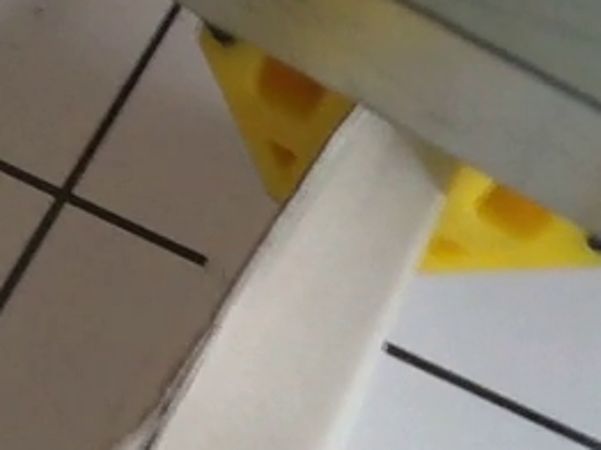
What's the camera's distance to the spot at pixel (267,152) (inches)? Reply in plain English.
Seen from the camera, the spot at pixel (267,152) lies at a depth of 5.9 inches.
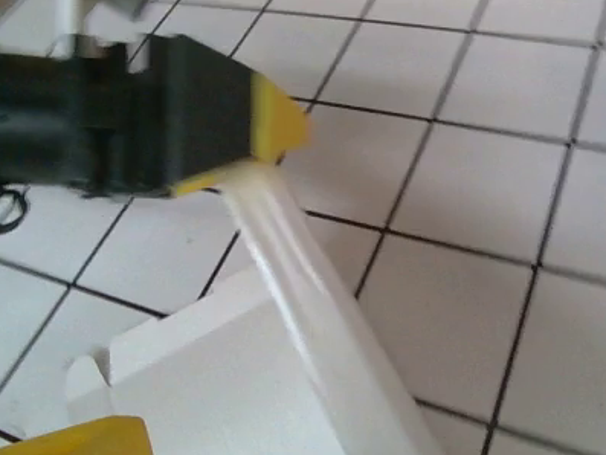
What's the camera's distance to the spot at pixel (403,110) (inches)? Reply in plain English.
Seen from the camera, the spot at pixel (403,110) lies at a depth of 17.7 inches.
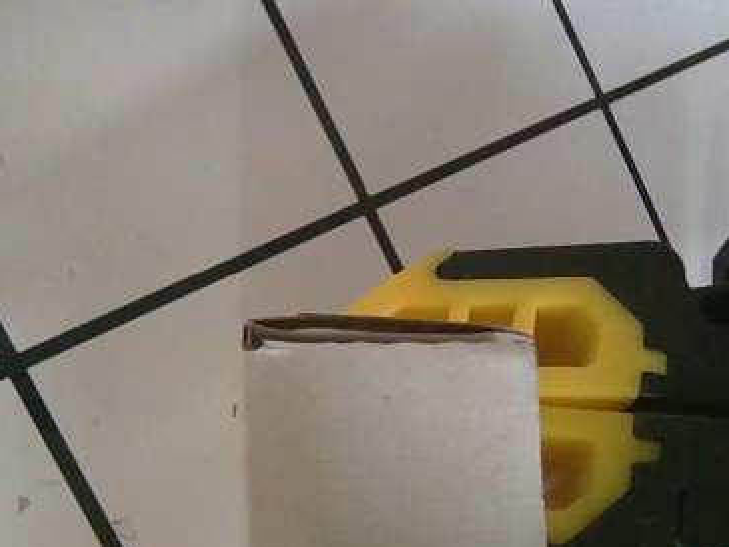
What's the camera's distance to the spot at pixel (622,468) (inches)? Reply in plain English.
Seen from the camera, the spot at pixel (622,468) lies at a depth of 4.1 inches.
